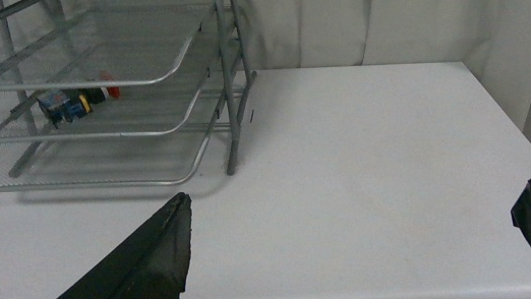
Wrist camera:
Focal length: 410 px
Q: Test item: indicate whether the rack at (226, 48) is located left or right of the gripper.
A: Easy: left.
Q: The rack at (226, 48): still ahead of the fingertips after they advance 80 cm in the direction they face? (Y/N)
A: N
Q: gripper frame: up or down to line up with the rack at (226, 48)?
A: The gripper should go down.
